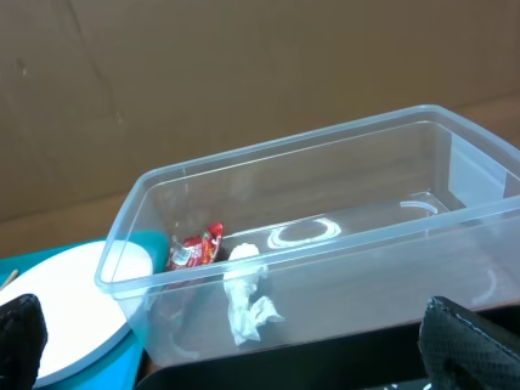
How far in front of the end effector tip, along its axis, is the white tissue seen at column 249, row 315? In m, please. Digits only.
0.148
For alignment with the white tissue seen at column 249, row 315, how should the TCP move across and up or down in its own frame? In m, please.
right 0.013, down 0.144
